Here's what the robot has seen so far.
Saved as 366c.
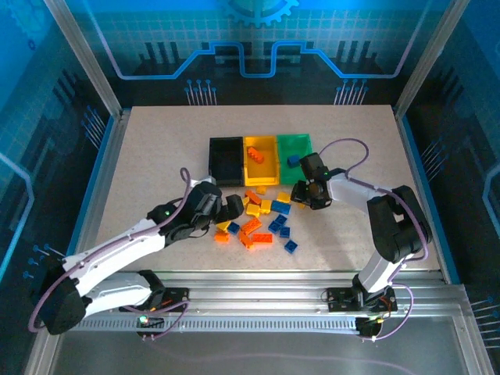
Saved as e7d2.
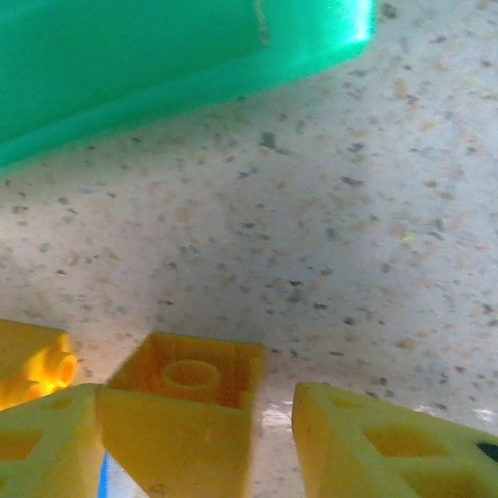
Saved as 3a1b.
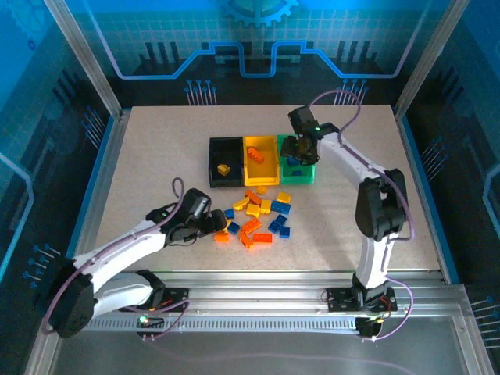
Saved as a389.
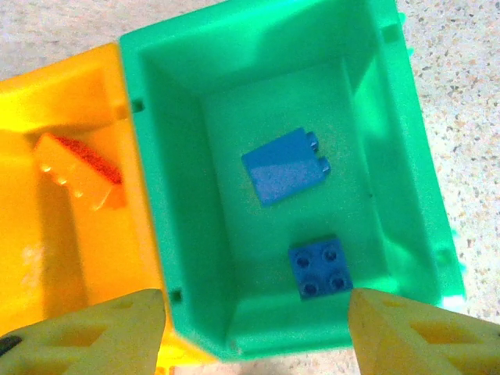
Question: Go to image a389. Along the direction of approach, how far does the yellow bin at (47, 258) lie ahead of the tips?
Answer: 3.7 inches.

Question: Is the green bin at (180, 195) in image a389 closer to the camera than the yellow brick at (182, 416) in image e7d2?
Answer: No.

